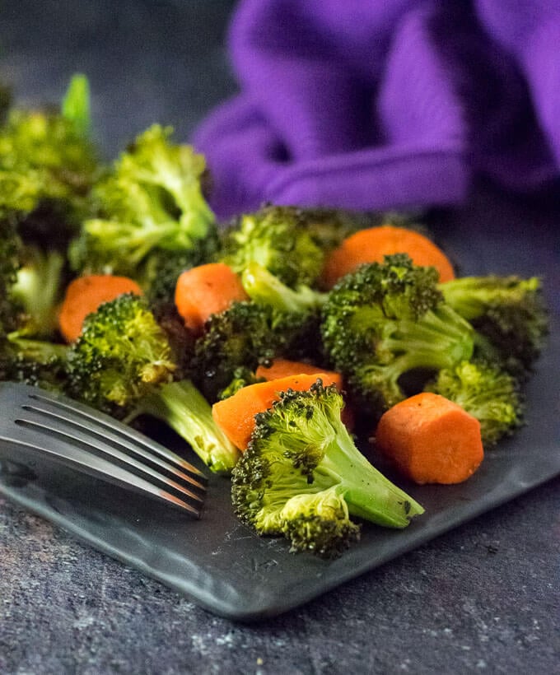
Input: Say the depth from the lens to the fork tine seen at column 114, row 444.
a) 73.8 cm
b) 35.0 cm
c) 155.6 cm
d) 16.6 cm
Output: b) 35.0 cm
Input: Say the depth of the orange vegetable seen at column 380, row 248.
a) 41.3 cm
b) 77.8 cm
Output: a) 41.3 cm
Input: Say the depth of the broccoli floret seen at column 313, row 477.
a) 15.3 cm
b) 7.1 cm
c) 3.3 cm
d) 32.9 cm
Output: d) 32.9 cm
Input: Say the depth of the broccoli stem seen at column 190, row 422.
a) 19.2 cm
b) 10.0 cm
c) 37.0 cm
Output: c) 37.0 cm
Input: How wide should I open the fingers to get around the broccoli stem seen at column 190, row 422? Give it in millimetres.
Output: 12 mm.
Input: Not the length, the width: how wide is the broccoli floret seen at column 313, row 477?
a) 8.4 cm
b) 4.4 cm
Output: b) 4.4 cm
